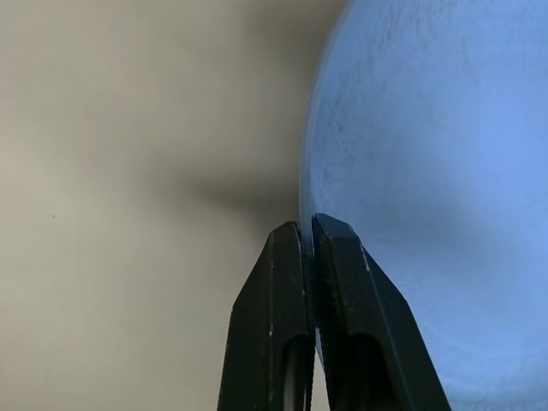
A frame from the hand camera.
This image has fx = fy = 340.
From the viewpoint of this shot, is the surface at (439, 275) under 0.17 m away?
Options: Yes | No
Yes

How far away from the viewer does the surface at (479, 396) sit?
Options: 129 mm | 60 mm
129 mm

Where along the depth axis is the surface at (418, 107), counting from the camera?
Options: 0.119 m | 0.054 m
0.119 m

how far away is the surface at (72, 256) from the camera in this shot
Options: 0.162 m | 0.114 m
0.114 m

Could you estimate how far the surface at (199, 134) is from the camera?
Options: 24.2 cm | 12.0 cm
12.0 cm

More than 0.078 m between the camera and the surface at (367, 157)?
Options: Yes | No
Yes

